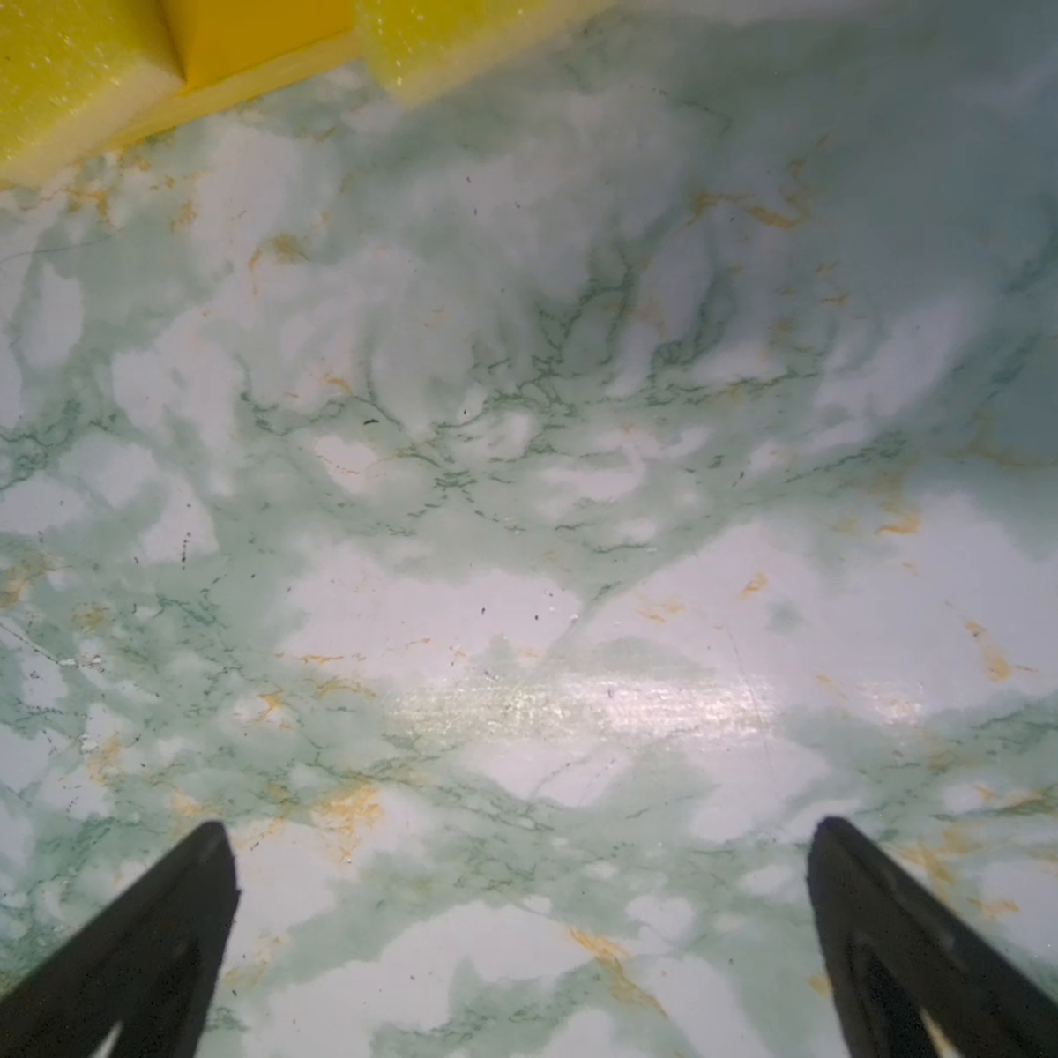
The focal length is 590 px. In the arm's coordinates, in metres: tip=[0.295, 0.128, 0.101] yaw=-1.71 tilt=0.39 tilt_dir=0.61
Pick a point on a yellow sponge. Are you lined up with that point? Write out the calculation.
Yellow sponge: pixel (257, 46)
Going straight down, the gripper lands at: (586, 636)
Gap right in the image ≈ -0.096 m
Gap up in the image ≈ 0.157 m
Image right, in the arm's axes = (cos(yaw), sin(yaw)) = (cos(-1.71), sin(-1.71)) = (-0.139, -0.990)
Image up, in the arm's axes = (-sin(yaw), cos(yaw)) = (0.990, -0.139)
Move = gap right × image right + gap up × image up = -0.096 × (-0.139, -0.990) + 0.157 × (0.990, -0.139) = (0.169, 0.073) m
Target = tip + move = (0.295, 0.128) + (0.169, 0.073) = (0.464, 0.201) m
Length of the move = √(0.169² + 0.073²) = 0.184 m
Lined up (within 0.02 m)? 0.184 ≥ 0.02, so no
